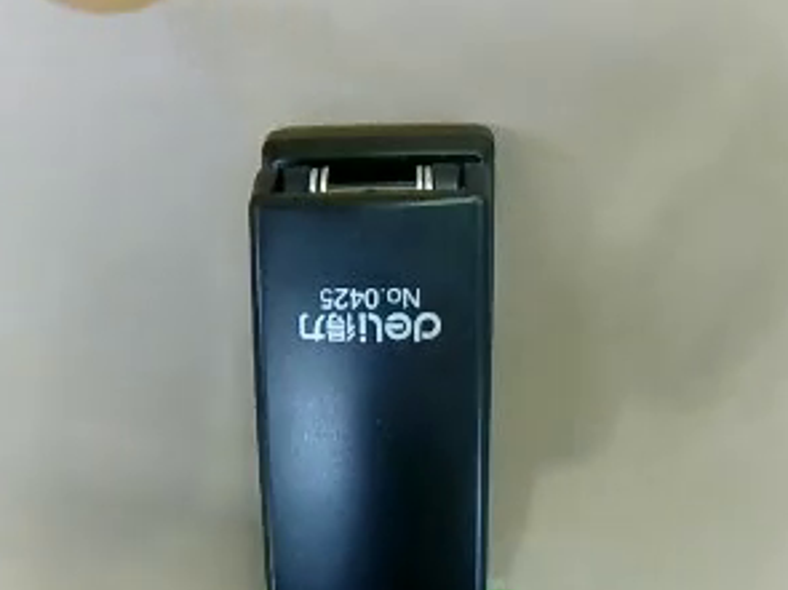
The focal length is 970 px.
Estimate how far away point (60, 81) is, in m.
0.14
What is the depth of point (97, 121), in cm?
13.9
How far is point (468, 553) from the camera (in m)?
0.11
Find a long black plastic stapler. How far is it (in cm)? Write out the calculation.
Position in the image: (372, 439)
Edges: (263, 531), (487, 531)
Size in the image = 487 - 263 = 224 px
Actual size ~ 2.5 cm
Distance = focal length * actual size / size in the image = 970 * 2.5 / 224 = 10.8 cm
